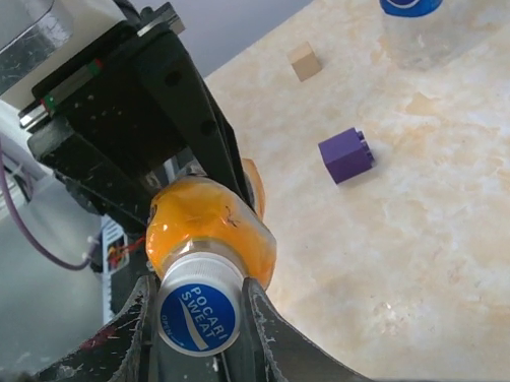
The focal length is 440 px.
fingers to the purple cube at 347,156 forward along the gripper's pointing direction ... 24 centimeters.
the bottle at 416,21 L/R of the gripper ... Right.
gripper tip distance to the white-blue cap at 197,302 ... 1 centimeter.
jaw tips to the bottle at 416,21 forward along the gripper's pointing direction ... 34 centimeters.
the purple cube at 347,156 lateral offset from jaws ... Right: 13 centimeters.
